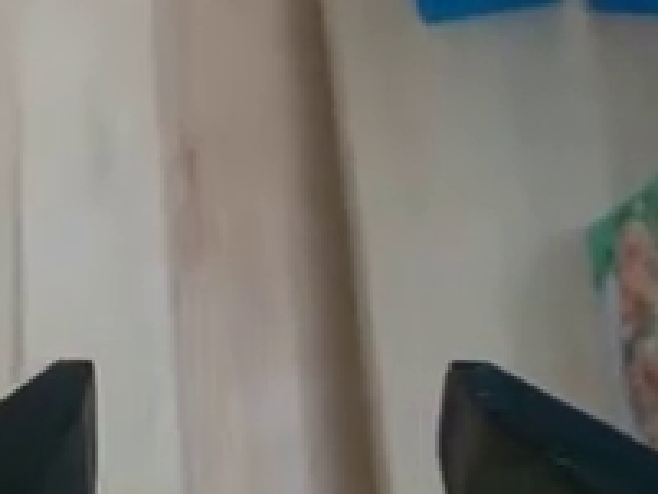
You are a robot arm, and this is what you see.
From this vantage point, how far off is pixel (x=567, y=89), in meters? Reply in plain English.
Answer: In camera coordinates, pixel (x=567, y=89) has a depth of 0.307 m.
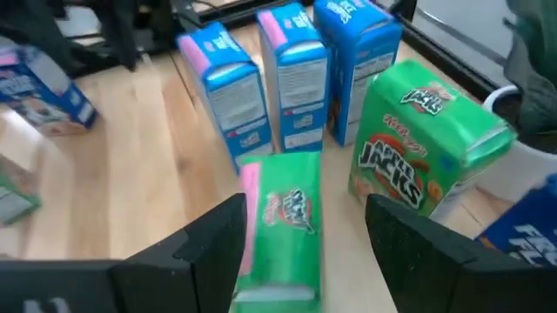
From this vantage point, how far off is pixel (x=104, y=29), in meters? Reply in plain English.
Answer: In camera coordinates, pixel (x=104, y=29) has a depth of 0.278 m.
